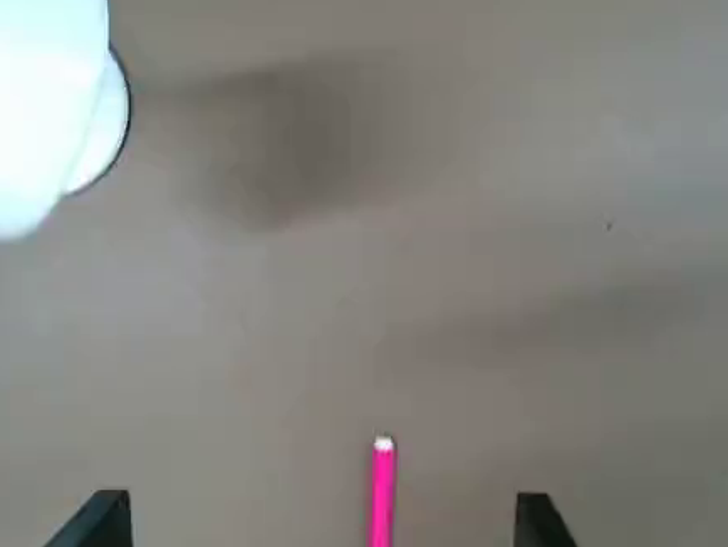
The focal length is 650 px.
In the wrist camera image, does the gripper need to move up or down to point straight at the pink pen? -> Down.
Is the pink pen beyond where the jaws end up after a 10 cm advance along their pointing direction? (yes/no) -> Yes.
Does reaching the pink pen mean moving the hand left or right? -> Right.
